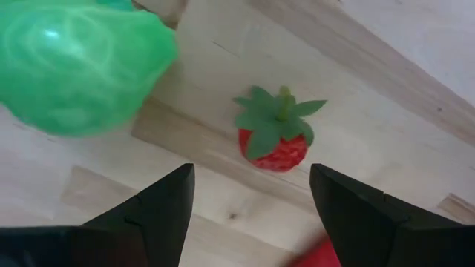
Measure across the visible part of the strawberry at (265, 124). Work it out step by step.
Actual span ≈ 3.7 cm
Endpoints: (238, 115), (313, 140)
Apparent span = √((313 - 238)² + (140 - 115)²) = 79 px
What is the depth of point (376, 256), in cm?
6.7
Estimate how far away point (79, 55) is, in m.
0.070
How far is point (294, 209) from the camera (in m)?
0.147
